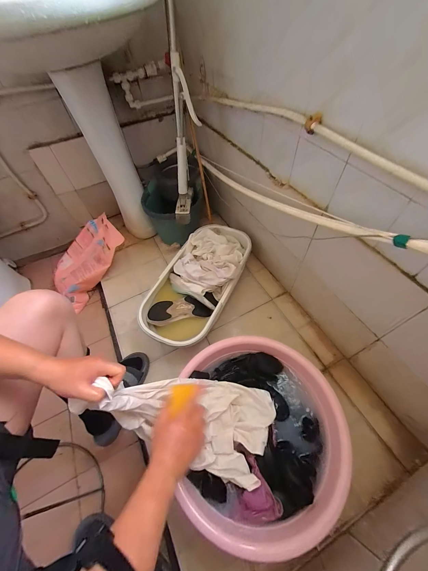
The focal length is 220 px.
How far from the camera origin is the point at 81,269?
3.205 feet

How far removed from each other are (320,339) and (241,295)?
1.050 feet

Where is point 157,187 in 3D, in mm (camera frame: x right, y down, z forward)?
(-257, -444, 1009)

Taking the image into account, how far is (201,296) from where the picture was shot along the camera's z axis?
75.2 cm

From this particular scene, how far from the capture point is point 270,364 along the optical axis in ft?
2.008

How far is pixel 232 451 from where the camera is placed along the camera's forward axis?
510 mm

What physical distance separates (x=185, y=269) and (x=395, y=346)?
62.7cm

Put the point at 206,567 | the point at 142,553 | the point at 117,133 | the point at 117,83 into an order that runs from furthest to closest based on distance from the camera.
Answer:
1. the point at 117,133
2. the point at 117,83
3. the point at 206,567
4. the point at 142,553

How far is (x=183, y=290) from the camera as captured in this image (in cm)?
79.6

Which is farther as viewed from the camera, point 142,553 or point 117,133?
point 117,133

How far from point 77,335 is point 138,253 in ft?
2.032

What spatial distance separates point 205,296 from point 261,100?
23.14 inches

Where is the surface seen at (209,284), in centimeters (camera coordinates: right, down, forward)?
(-1.7, -0.3, 74.3)

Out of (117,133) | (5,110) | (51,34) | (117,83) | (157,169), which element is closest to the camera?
(51,34)

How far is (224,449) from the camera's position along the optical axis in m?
0.512

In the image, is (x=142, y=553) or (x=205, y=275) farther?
(x=205, y=275)

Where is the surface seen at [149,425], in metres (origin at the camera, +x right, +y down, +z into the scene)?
(-0.139, 0.303, 0.480)

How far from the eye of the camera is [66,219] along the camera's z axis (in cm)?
110.4

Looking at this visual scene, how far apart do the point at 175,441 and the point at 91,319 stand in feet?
2.518

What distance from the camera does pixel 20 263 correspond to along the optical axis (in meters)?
1.172

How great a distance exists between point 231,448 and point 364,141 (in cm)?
69.5

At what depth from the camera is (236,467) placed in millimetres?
490

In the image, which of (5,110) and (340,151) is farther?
(5,110)
